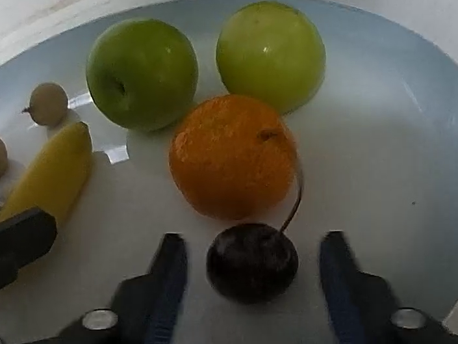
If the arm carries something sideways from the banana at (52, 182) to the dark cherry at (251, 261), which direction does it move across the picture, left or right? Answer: Right.
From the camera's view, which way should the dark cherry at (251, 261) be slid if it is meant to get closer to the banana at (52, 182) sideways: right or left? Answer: Left.
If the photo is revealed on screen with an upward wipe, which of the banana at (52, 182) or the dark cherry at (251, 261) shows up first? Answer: The dark cherry.
